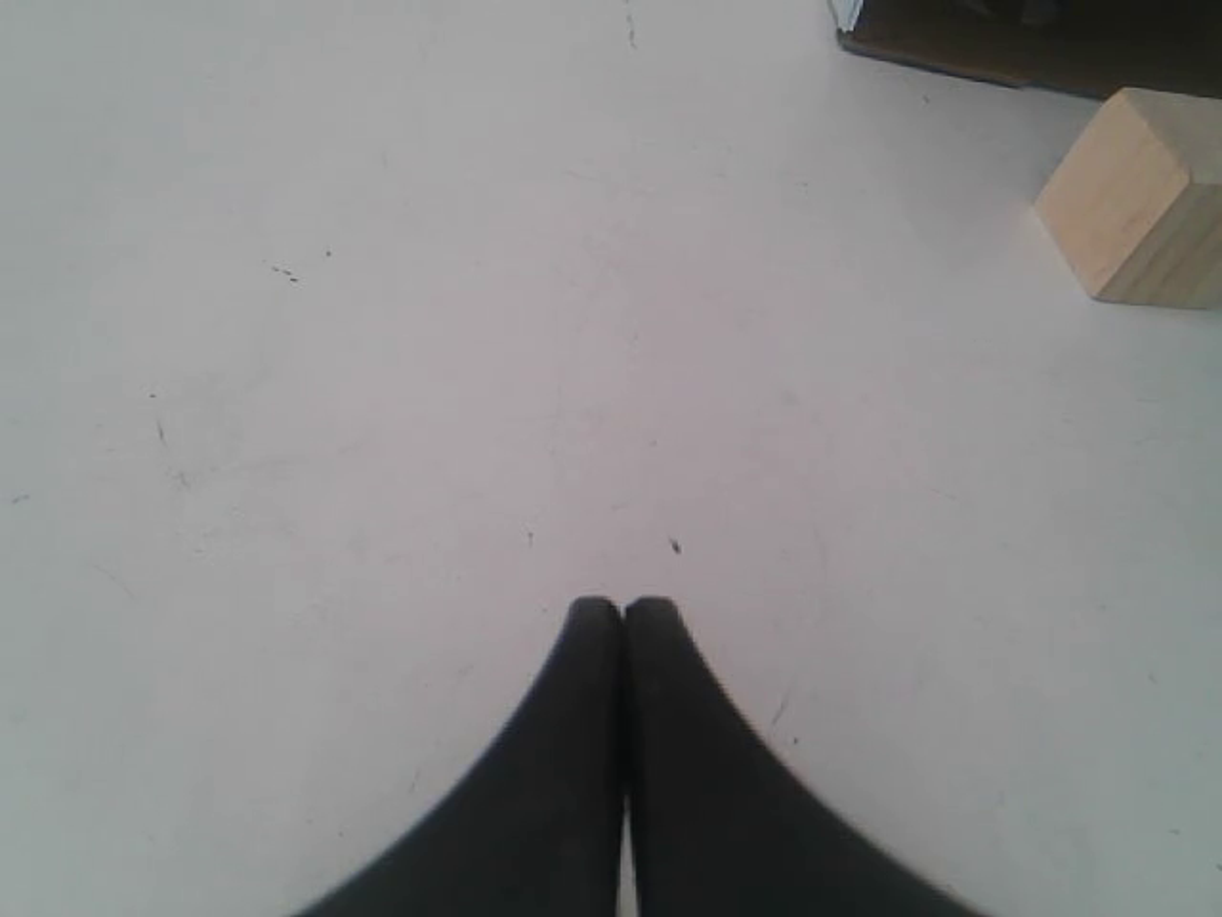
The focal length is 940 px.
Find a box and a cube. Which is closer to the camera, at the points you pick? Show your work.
Box: pixel (995, 48), depth ≈ 53.7 cm
Cube: pixel (1142, 195), depth ≈ 40.2 cm
Depths: 40.2 < 53.7
Answer: cube
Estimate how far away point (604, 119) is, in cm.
43.6
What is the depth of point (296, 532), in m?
0.259
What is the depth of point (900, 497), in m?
0.323
